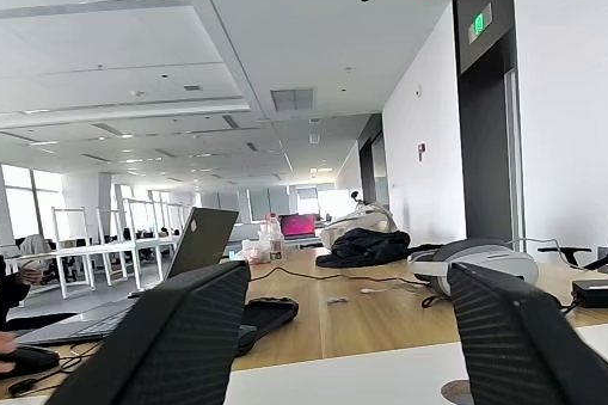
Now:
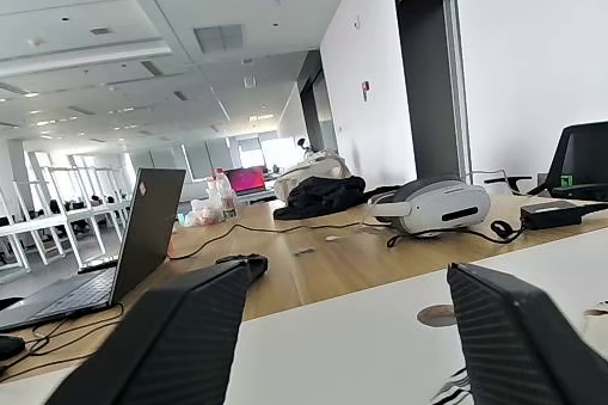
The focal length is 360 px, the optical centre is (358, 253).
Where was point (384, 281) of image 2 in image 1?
[412, 343]
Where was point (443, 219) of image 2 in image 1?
hidden
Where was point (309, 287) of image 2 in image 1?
[335, 339]
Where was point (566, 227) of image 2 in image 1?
out of view
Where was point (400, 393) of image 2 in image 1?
out of view
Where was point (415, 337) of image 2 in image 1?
out of view
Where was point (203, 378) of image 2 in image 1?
on the gripper
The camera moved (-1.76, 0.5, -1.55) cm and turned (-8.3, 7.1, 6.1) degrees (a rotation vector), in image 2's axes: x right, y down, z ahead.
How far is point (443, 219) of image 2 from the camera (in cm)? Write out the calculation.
Match in image 1: hidden, so can't triangulate
Depth by eye ≈ 70.7 cm
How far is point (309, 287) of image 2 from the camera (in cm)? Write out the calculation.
Match in image 1: (335, 339)
Lens distortion: small
Without the rotation = (335, 339) rotated by (8.3, -7.1, -6.1) degrees = (297, 290)
Shift in x = 297 - 309 = -12 px
Pixels from centre = 297 - 358 = -61 px
Depth = (focal length · move right - pixels from centre · move ahead) / shift = (360 · (-1.76) - (-61) · (-1.55)) / (-12) = (-633.6 - 94.55) / (-12) = -728.15 / (-12) = 60.7 cm
